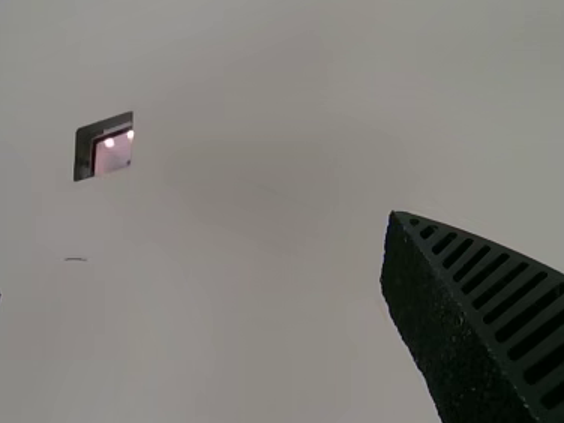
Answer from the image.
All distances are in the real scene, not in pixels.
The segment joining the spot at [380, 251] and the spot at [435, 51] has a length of 136 millimetres.
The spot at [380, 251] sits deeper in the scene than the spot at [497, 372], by 300 millimetres.
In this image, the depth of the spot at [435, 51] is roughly 398 millimetres.
